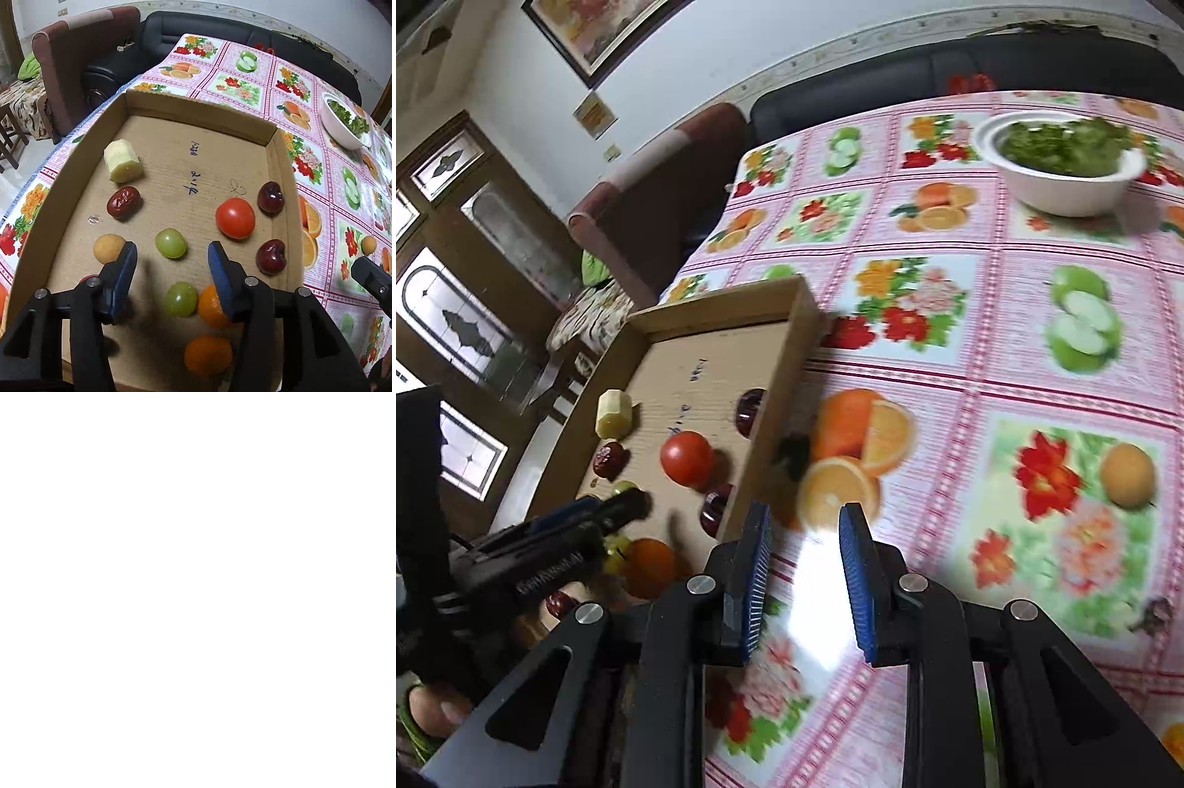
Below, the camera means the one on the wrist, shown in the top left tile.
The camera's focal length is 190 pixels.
Which one is farther, camera-wise: the point at [125, 51] or the peeled pale chunk near [122, 161]? The point at [125, 51].
Tell me how far into the scene the red date near [124, 201] sits, measured from the camera. Report lengths in cm. ~14.2 centimetres.
What's the camera's distance to the shallow cardboard tray near [283, 169] in cm? ~18.5 centimetres.
Can you see whether the armchair near [76, 60] or the yellow round fruit near [108, 248] is farther from the camera? The armchair.
The tomato near [236, 218]: less than 30 centimetres from camera? Yes.
From where this photo was taken, how far away is the point at [239, 281] in cm? ~8.2 centimetres.
Can you tell me whether the point at [130, 54] or the point at [204, 89] is closer to the camera? The point at [204, 89].
